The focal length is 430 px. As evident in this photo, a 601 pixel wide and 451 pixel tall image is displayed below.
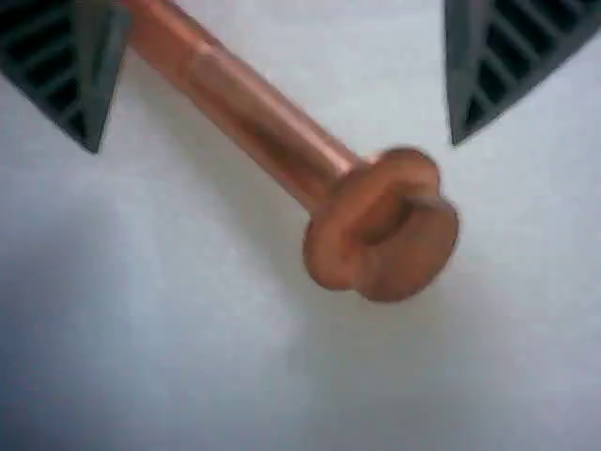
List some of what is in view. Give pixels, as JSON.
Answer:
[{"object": "loose bolt", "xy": [376, 225]}]

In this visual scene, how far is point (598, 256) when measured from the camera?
5.04 inches
